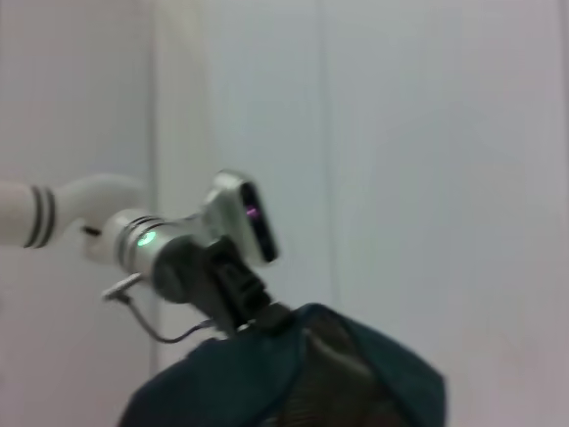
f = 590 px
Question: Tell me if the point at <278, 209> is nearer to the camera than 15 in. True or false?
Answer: false

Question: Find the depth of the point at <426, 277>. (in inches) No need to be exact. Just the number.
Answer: 26

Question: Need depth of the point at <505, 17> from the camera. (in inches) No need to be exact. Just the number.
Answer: 22

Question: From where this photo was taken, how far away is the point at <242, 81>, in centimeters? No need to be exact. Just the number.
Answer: 101

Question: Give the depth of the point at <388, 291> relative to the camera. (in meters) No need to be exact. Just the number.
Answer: 0.71

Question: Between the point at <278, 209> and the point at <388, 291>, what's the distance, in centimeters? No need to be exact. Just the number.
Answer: 27

